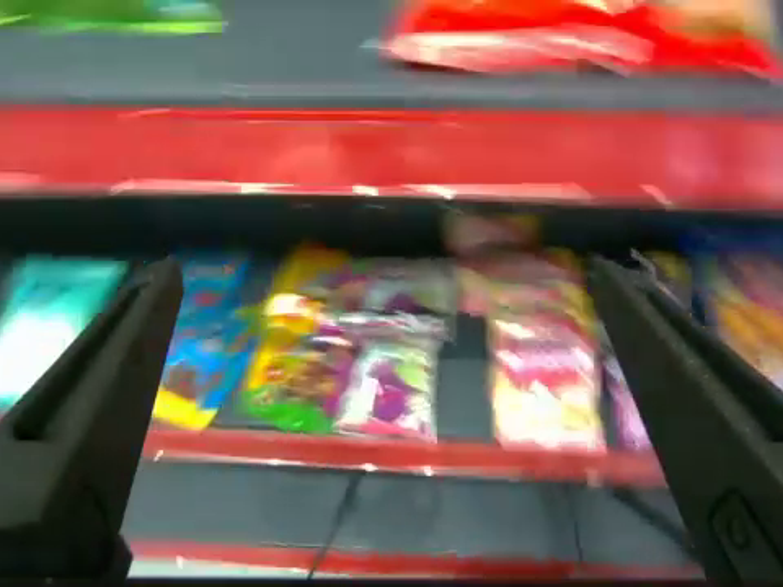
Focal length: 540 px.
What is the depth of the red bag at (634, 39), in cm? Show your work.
Physical size ≈ 17.7 cm
Endpoints: (389, 39), (767, 39)
Size in pixels = 767 − 389 = 378 px
Distance = focal length × physical size / size in pixels = 540 × 17.7 / 378 = 25.3 cm
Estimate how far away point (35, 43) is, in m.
0.299
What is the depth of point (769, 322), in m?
0.620
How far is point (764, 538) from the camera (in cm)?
7.8
